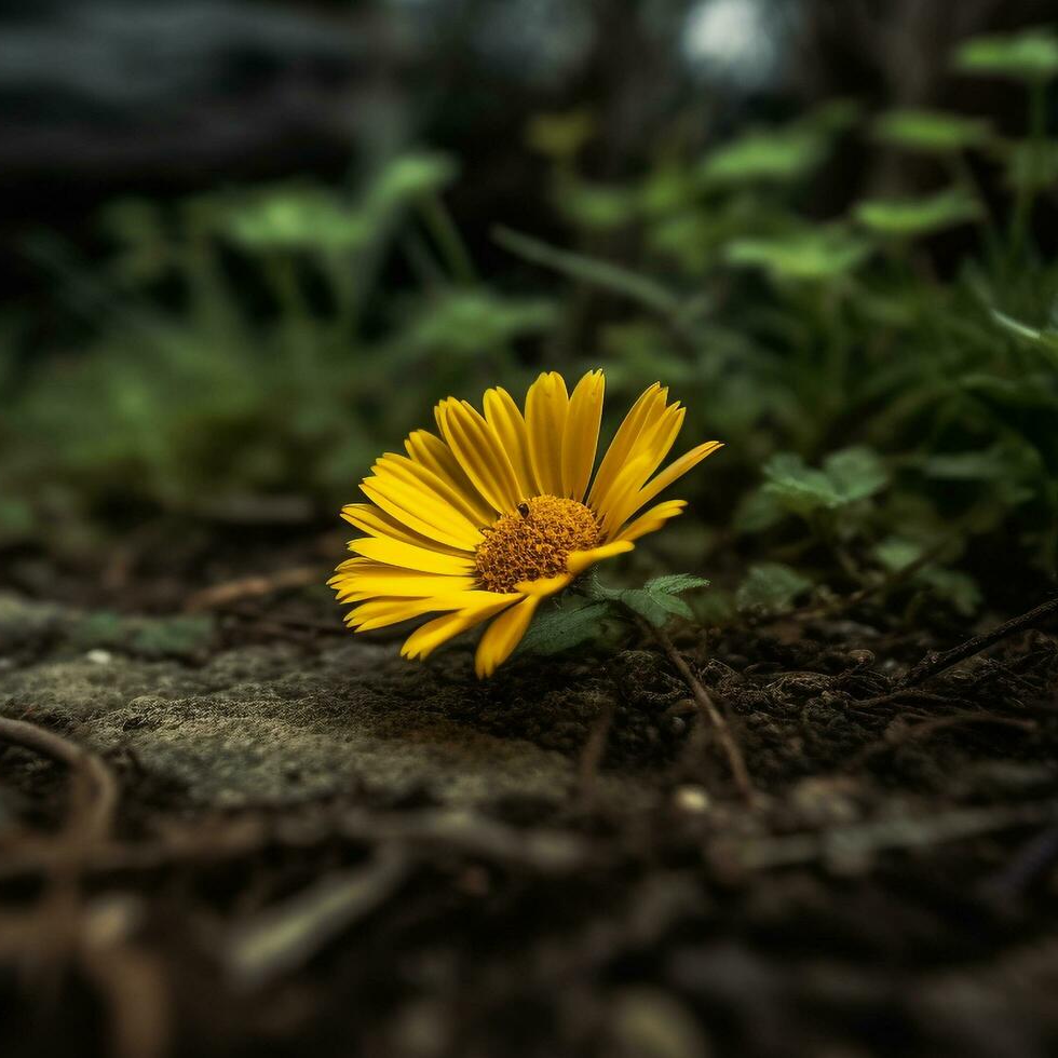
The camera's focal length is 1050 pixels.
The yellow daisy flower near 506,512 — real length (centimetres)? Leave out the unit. 5.6
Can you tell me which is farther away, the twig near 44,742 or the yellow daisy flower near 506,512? yellow daisy flower
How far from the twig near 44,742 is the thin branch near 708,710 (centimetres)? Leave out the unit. 8.1
